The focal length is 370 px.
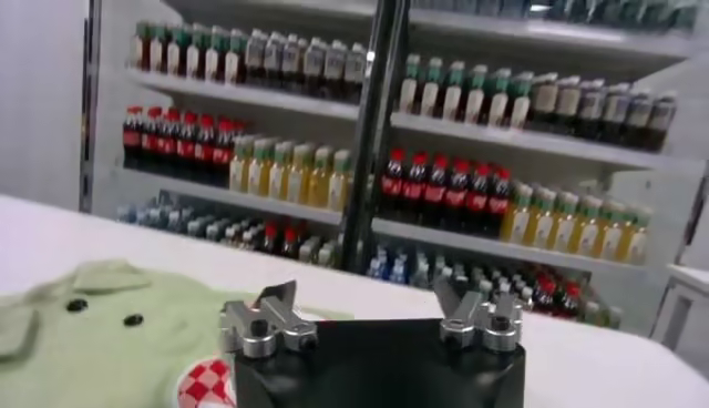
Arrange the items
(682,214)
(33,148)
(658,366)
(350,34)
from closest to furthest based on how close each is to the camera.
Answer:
(658,366) < (682,214) < (350,34) < (33,148)

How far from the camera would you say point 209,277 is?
0.449 meters

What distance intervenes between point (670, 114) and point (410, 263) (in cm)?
94.0

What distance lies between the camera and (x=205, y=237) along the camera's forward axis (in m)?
1.373

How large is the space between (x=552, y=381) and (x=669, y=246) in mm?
1059

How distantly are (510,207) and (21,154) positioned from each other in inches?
103.49

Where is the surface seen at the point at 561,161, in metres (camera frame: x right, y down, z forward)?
(0.810, -0.188, 1.461)

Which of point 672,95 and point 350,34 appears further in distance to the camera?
point 350,34

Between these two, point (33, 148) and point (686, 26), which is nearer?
point (686, 26)

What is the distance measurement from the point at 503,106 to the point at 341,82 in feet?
1.775

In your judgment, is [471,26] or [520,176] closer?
[471,26]

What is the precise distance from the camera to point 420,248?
4.708 ft

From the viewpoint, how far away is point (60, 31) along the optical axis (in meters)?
1.927

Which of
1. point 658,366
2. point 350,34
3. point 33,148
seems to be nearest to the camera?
point 658,366

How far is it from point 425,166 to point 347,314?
90.5 centimetres

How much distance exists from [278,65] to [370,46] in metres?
0.364

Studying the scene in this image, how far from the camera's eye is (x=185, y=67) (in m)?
1.317

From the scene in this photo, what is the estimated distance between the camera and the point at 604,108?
3.783ft

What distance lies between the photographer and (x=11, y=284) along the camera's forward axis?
0.370 meters

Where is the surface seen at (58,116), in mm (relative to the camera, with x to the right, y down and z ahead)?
(-1674, -508, 2028)

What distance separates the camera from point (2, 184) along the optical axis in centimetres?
217.2

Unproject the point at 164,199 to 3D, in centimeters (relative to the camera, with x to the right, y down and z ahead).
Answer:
(-85.6, -4.1, 161.3)

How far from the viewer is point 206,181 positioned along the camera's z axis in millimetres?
1324
